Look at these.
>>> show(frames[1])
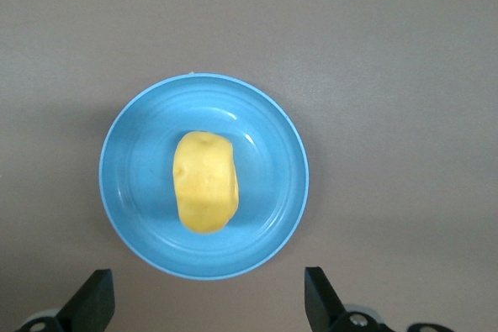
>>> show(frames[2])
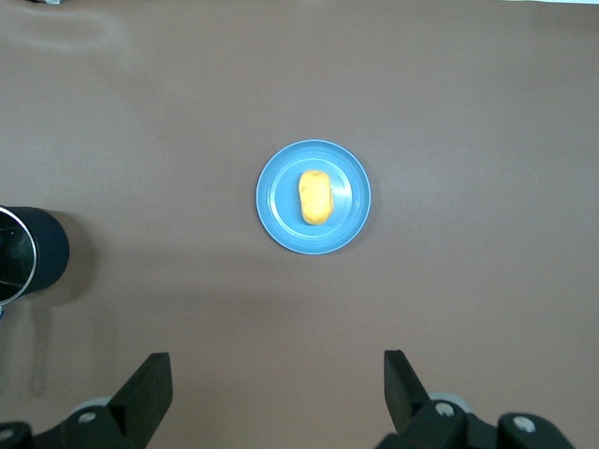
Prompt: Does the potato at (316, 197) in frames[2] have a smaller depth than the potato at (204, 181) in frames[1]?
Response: no

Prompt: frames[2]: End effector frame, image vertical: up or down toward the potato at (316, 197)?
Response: up

